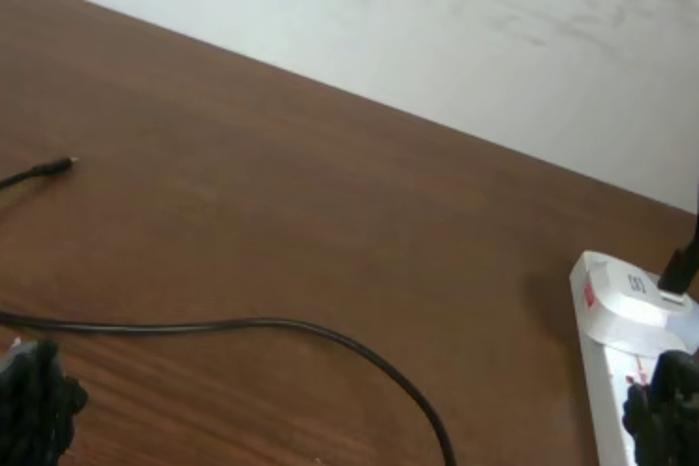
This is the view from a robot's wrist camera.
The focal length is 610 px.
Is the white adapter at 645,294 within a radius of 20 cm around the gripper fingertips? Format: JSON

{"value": false}

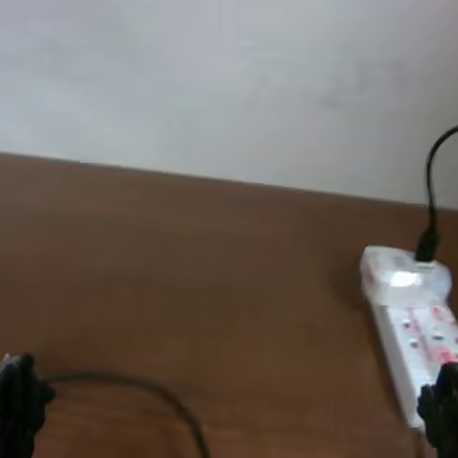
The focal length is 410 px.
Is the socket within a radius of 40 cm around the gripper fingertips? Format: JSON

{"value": true}

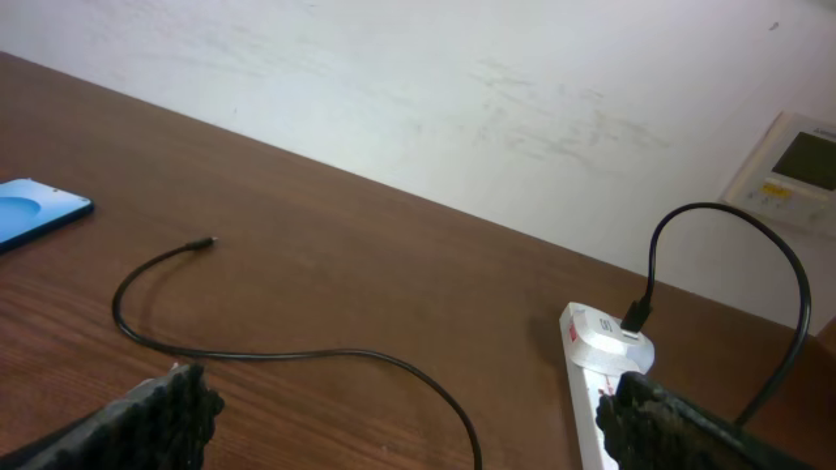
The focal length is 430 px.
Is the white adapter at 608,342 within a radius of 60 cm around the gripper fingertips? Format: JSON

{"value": true}

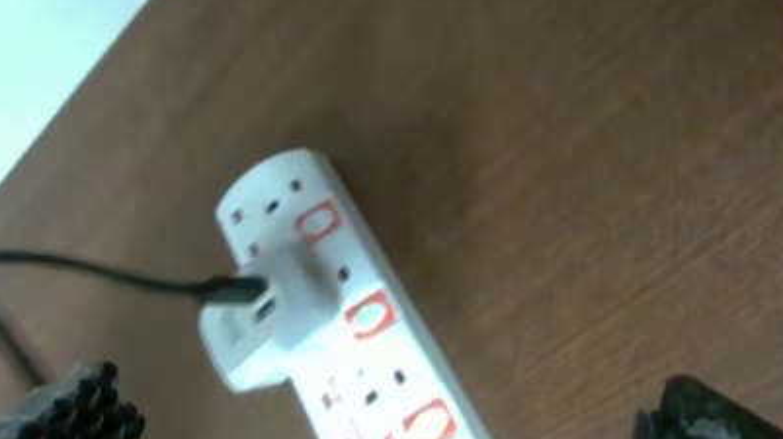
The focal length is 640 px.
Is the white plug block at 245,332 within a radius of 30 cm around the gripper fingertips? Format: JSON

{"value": true}

